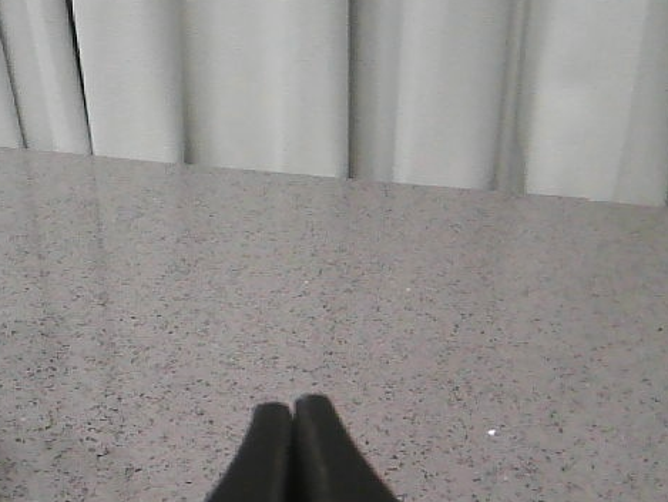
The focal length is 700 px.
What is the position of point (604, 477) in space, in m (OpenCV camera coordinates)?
(0.133, 0.112, 0.354)

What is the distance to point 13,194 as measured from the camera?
0.615m

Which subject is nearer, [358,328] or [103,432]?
[103,432]

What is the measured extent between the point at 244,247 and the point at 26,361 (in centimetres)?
19.4

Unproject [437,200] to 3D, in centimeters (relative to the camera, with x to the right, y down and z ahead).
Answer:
(9.6, -4.7, 65.3)

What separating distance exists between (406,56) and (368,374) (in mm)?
340

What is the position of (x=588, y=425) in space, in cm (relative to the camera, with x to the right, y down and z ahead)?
(13.7, 9.4, 38.7)

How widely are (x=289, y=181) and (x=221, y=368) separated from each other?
0.988 feet

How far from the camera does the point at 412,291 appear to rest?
0.502m

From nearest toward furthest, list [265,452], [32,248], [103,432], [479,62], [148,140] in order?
[265,452]
[103,432]
[32,248]
[479,62]
[148,140]

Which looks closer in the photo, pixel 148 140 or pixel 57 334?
pixel 57 334

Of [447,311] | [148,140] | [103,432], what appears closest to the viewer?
[103,432]

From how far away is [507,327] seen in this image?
46.9cm

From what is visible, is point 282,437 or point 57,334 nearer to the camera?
point 282,437

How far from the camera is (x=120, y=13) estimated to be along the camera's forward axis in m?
0.641

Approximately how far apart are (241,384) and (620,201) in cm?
43.9

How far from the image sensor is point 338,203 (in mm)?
638

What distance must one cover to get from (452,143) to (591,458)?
371 millimetres

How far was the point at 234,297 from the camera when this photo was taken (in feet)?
1.583

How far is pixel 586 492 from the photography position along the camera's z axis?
1.126 ft

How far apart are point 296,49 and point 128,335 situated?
32.7 cm

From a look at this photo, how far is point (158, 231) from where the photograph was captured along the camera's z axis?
1.855ft

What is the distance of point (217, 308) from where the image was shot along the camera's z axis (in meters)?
0.468
